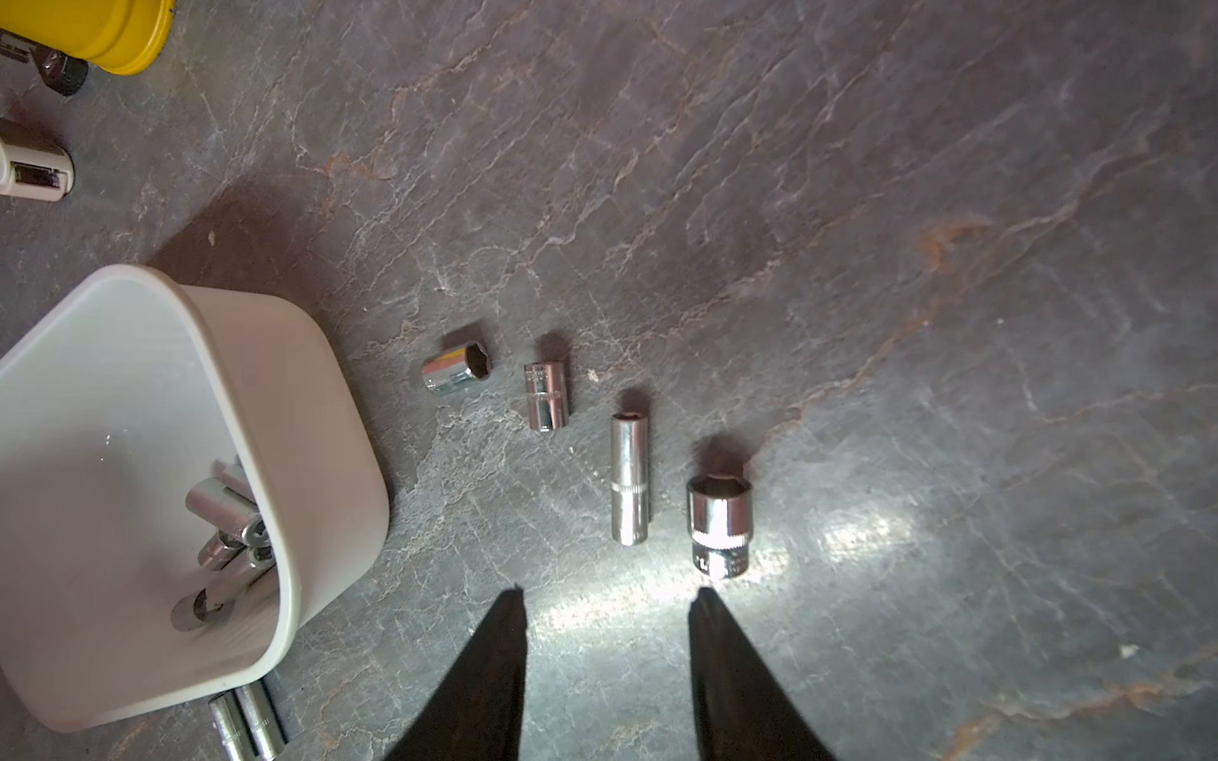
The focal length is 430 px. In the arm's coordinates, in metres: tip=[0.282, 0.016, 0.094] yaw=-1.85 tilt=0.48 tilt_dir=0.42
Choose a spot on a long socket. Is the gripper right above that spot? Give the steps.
Long socket: at (628, 426)
Going straight down, the gripper lands at: (671, 485)
Offset right in the picture ≈ -0.015 m
Offset up in the picture ≈ 0.025 m
Picture right, in the arm's axes = (cos(yaw), sin(yaw)) = (cos(-1.85), sin(-1.85)) = (-0.276, -0.961)
Picture up, in the arm's axes = (-sin(yaw), cos(yaw)) = (0.961, -0.276)
Move = offset right * picture right + offset up * picture up = -0.015 * (-0.276, -0.961) + 0.025 * (0.961, -0.276) = (0.028, 0.008) m
New position = tip + move = (0.282, 0.016) + (0.028, 0.008) = (0.310, 0.024) m
Length of the move = sqrt(0.028^2 + 0.008^2) = 0.029 m
Lined up (within 0.02 m)? 0.029 >= 0.02, so no
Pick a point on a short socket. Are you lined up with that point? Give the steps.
Short socket: at (720, 508)
Going straight down, the gripper lands at: (671, 485)
Offset right in the picture ≈ 0.020 m
Offset up in the picture ≈ 0.002 m
Picture right, in the arm's axes = (cos(yaw), sin(yaw)) = (cos(-1.85), sin(-1.85)) = (-0.276, -0.961)
Picture up, in the arm's axes = (-sin(yaw), cos(yaw)) = (0.961, -0.276)
Move = offset right * picture right + offset up * picture up = 0.020 * (-0.276, -0.961) + 0.002 * (0.961, -0.276) = (-0.004, -0.020) m
New position = tip + move = (0.282, 0.016) + (-0.004, -0.020) = (0.278, -0.004) m
Length of the move = sqrt((-0.004)^2 + (-0.020)^2) = 0.02040 m
Lined up (within 0.02 m)? 0.02040 >= 0.02, so no
